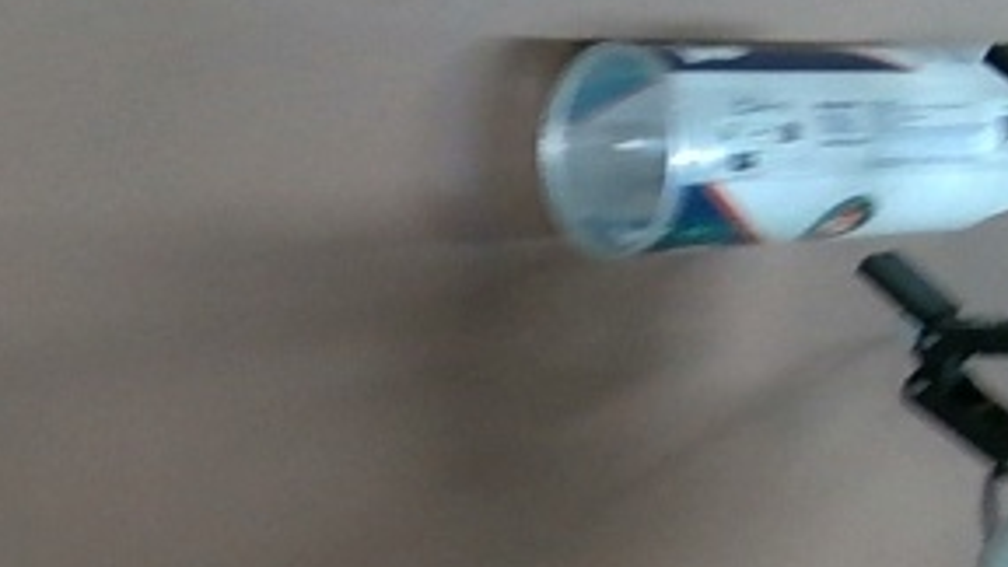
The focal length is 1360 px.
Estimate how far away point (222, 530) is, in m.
0.52
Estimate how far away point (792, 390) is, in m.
0.64
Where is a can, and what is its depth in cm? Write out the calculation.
Position in the image: (673, 148)
Opposite edges: (799, 47), (799, 239)
Size in the image = 239 - 47 = 192 px
True size ≈ 6.9 cm
Depth = focal length * true size / size in the image = 1360 * 6.9 / 192 = 48.9 cm
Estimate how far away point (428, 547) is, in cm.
56.8
